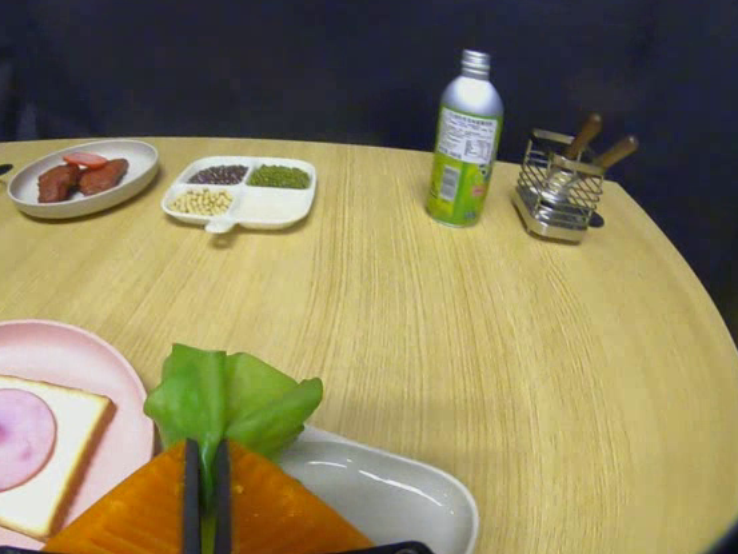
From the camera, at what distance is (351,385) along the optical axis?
0.27m

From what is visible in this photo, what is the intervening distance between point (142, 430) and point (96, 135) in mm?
780

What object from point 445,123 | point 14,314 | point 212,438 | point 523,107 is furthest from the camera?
point 523,107

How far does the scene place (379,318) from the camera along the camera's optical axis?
1.066 ft

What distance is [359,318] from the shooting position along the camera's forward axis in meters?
0.32

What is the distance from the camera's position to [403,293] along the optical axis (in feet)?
1.15

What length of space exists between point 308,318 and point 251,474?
8.15 inches

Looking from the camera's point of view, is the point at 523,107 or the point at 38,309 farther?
the point at 523,107

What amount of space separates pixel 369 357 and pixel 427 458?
0.09 meters

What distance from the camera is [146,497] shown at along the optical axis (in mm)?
91

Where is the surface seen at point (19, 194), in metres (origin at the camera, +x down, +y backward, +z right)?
(-0.120, -0.400, -0.417)

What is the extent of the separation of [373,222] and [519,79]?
1.277 feet

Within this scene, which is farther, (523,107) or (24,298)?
(523,107)

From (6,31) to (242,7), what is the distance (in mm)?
563

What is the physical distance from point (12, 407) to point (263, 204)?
0.31 metres

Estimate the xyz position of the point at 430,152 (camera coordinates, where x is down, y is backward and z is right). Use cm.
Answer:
(-19.6, -60.3, 9.7)

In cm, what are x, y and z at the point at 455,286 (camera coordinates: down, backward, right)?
(0.9, -36.3, 7.3)

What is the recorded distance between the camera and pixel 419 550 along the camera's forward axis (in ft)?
0.24

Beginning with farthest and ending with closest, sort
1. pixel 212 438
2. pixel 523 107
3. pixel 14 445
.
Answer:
pixel 523 107 > pixel 14 445 > pixel 212 438

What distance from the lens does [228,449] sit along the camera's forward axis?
0.408 feet

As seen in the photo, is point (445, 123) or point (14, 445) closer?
point (14, 445)

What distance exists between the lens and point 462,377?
0.29m

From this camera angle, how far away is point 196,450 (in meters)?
0.12
